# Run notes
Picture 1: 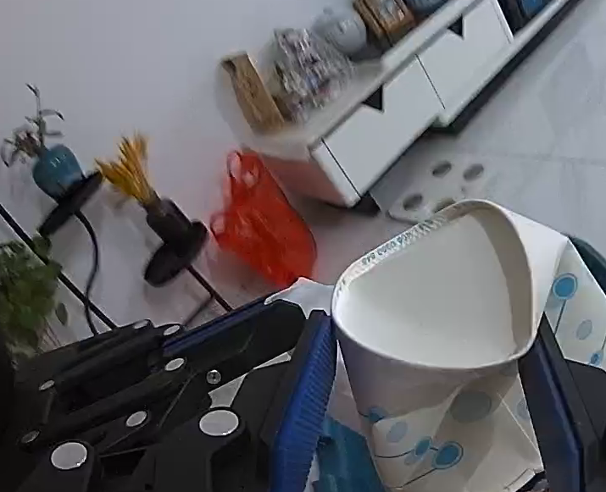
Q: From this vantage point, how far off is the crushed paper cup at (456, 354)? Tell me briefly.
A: Looks like 0.10 meters.
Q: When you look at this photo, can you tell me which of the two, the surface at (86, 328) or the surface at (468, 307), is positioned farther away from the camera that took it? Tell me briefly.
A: The surface at (86, 328) is more distant.
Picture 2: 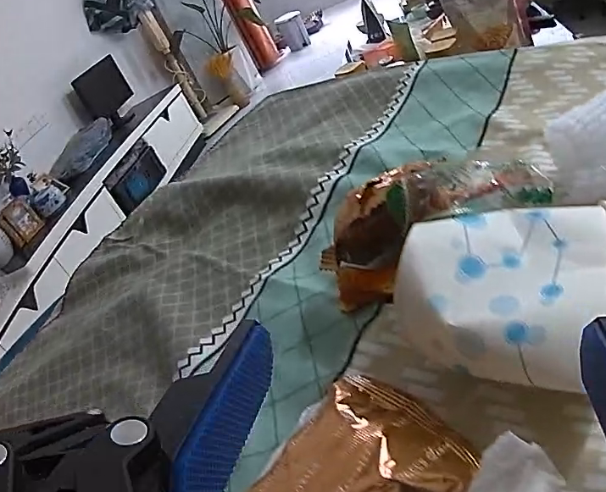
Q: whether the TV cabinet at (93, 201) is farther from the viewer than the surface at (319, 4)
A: No
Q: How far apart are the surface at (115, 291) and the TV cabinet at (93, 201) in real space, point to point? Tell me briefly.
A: Close to 1.86 meters.
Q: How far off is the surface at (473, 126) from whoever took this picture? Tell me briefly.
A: I'd say 0.31 meters.
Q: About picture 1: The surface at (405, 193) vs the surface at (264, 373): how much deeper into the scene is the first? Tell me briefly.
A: 1.53 meters farther.
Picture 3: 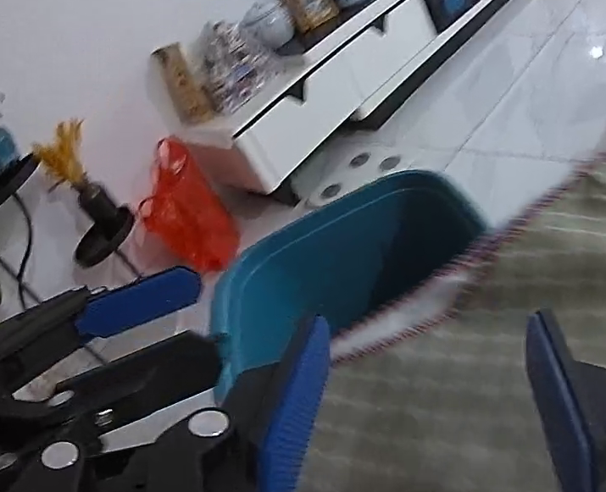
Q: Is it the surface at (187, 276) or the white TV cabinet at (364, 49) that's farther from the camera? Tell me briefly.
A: Farther: the white TV cabinet at (364, 49)
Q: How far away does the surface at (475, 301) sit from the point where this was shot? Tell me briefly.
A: Maybe 0.18 meters.
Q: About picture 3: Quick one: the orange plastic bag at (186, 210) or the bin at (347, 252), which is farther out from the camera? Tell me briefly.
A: The orange plastic bag is the more distant one.
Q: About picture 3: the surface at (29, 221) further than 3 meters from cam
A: No
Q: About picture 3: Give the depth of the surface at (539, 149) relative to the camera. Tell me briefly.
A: It's 1.33 meters away.
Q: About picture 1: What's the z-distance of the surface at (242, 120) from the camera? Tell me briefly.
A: Roughly 1.63 meters.
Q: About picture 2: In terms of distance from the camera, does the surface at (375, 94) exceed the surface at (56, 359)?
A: Yes
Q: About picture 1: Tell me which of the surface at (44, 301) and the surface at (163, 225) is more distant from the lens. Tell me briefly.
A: The surface at (163, 225), I'd say.
